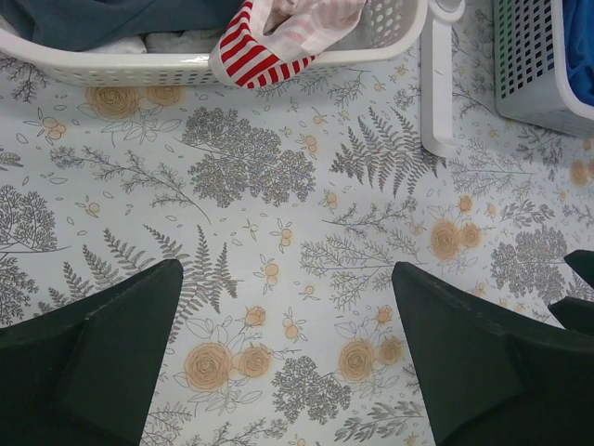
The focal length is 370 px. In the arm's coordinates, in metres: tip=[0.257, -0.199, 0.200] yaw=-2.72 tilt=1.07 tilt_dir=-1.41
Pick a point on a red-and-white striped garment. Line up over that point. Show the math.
Red-and-white striped garment: at (251, 59)
Spot straight below the gripper: (199, 272)
Gap right in the image: about 0.001 m
Gap up in the image: about 0.128 m
Image right, in the arm's axes = (cos(yaw), sin(yaw)) = (cos(-2.72), sin(-2.72)) = (-0.912, -0.409)
Image up, in the arm's axes = (-sin(yaw), cos(yaw)) = (0.409, -0.912)
Move = gap right * image right + gap up * image up = 0.001 * (-0.912, -0.409) + 0.128 * (0.409, -0.912) = (0.051, -0.117) m
Goal = tip + move = (0.257, -0.199) + (0.051, -0.117) = (0.308, -0.316) m
Distance to move = sqrt(0.051^2 + (-0.117)^2) = 0.128 m
Lined up to begin with (within 0.02 m)? 0.128 >= 0.02, so no
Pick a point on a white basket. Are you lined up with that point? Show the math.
White basket: at (396, 20)
Spot straight below the gripper: (199, 272)
Gap right in the image: about 0.148 m
Gap up in the image: about 0.226 m
Image right, in the arm's axes = (cos(yaw), sin(yaw)) = (cos(-2.72), sin(-2.72)) = (-0.912, -0.409)
Image up, in the arm's axes = (-sin(yaw), cos(yaw)) = (0.409, -0.912)
Move = gap right * image right + gap up * image up = 0.148 * (-0.912, -0.409) + 0.226 * (0.409, -0.912) = (-0.043, -0.267) m
Goal = tip + move = (0.257, -0.199) + (-0.043, -0.267) = (0.214, -0.466) m
Distance to move = sqrt((-0.043)^2 + (-0.267)^2) = 0.270 m
Lined up (within 0.02 m)? 0.270 >= 0.02, so no
